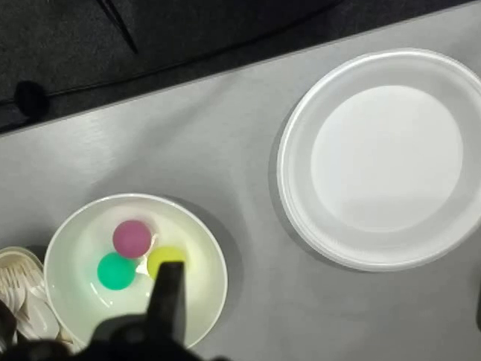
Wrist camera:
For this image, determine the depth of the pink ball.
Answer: 545 millimeters.
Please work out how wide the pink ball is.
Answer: 40 millimeters.
